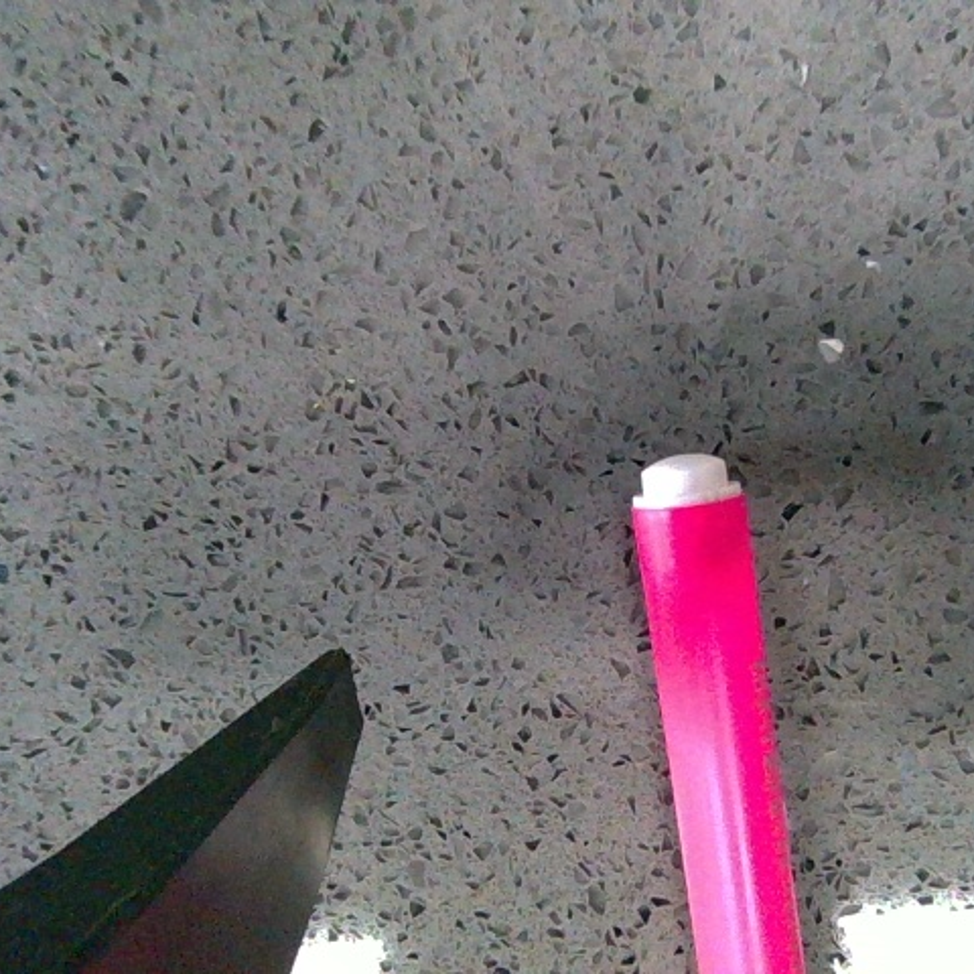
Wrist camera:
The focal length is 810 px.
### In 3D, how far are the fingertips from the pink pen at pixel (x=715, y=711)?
11 millimetres

